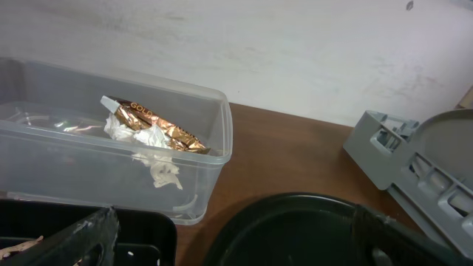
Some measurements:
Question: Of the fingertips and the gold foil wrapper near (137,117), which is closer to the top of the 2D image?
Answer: the gold foil wrapper near (137,117)

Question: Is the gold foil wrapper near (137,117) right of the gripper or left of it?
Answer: left

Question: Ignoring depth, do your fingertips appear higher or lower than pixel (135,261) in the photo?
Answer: higher

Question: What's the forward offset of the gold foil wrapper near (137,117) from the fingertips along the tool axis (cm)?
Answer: around 25.5 cm

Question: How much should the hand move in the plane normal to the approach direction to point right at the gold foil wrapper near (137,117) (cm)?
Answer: left by 14.7 cm, down by 6.0 cm

